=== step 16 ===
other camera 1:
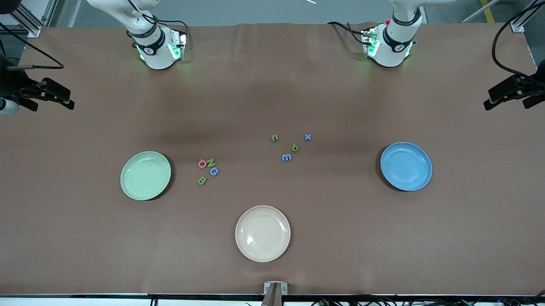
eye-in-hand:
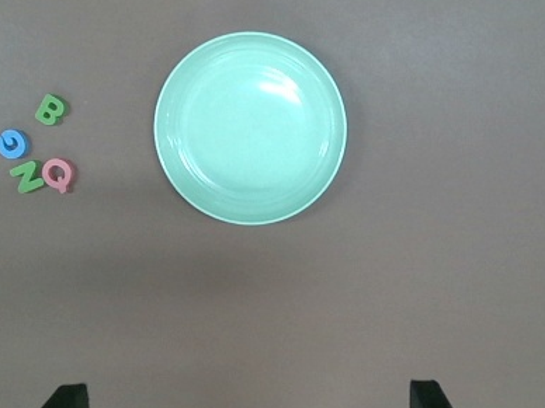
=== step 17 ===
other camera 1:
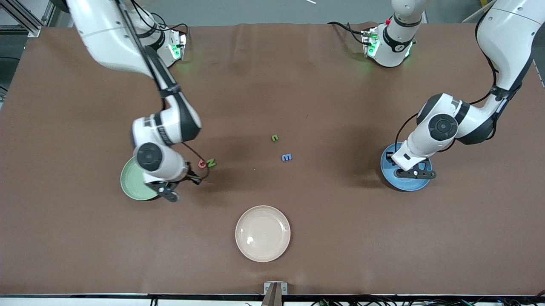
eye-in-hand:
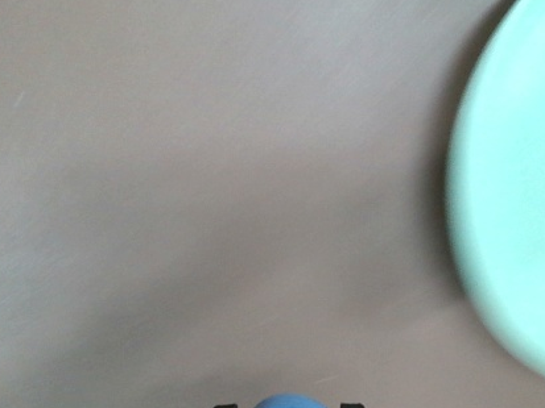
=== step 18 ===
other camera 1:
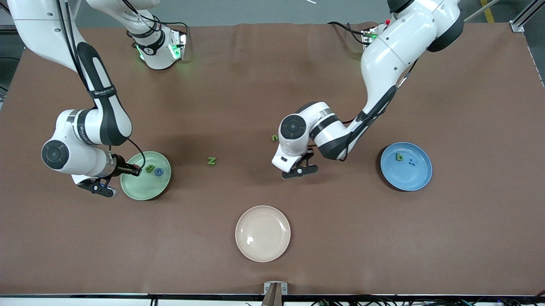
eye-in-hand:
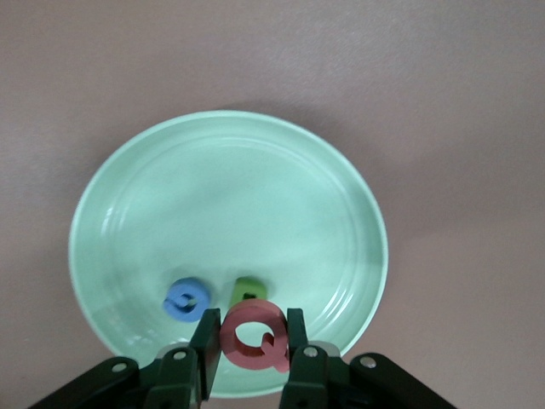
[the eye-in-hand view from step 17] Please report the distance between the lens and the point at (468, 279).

roughly 22.0 cm

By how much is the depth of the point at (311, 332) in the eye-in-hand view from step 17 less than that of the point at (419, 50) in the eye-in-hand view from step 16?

33.5 cm

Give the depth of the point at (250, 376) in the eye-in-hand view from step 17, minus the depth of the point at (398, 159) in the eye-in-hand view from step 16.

-35.3 cm

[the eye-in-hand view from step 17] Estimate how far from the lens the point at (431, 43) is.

roughly 20.6 cm

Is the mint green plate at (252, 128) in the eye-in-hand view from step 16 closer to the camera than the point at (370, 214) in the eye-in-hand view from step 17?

no

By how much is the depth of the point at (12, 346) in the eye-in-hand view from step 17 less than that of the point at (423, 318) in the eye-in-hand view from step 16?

38.6 cm

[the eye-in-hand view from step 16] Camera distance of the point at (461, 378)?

roughly 62.3 cm

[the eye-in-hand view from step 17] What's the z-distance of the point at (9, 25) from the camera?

roughly 20.6 cm

